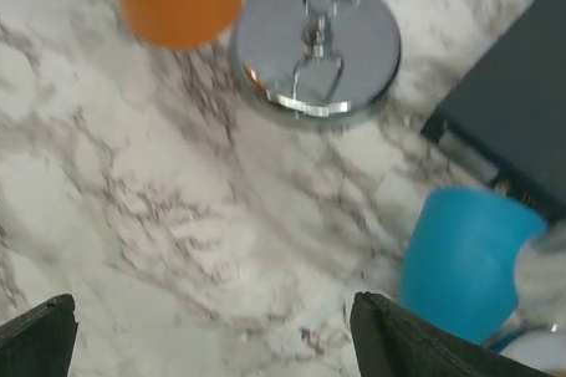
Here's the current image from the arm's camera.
<question>Would you say the blue cup @ (470, 235) is less than 8.7 cm from the gripper's fingertips? Write 1 for yes and 0 for no.</question>
<answer>0</answer>
